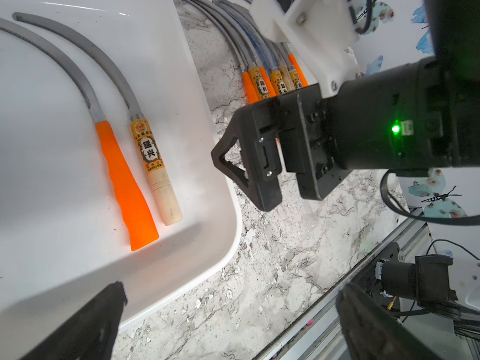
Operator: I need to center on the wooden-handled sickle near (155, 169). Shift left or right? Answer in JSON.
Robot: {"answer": "left"}
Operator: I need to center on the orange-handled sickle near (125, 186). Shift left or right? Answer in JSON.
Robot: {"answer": "left"}
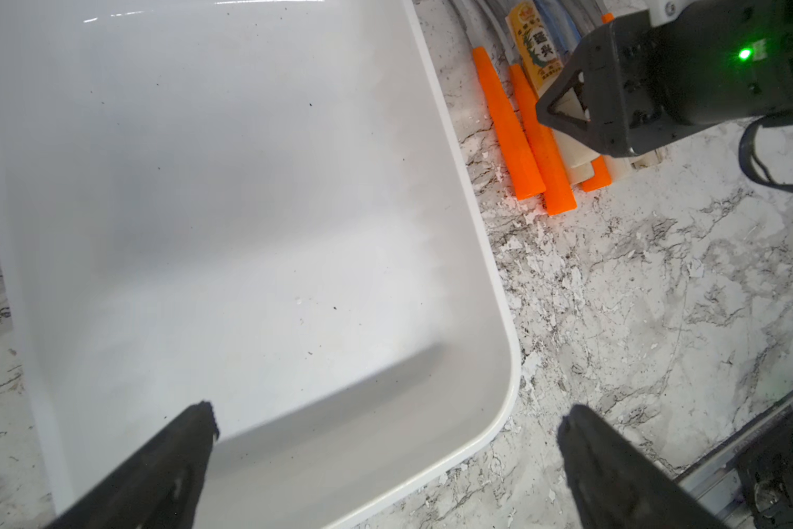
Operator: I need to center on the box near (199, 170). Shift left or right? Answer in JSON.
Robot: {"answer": "left"}
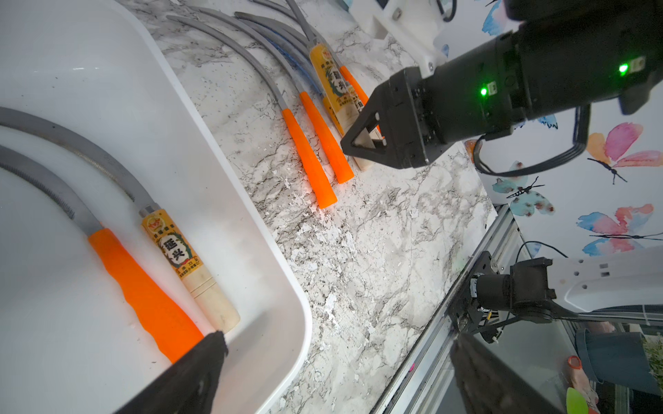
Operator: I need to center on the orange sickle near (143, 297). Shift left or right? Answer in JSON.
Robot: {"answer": "left"}
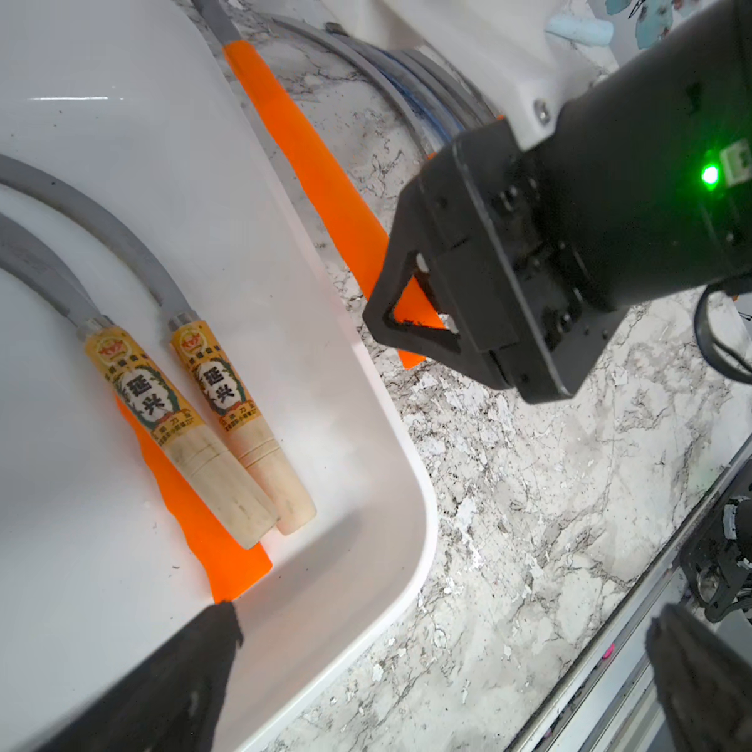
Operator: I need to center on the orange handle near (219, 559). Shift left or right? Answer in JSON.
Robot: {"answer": "left"}
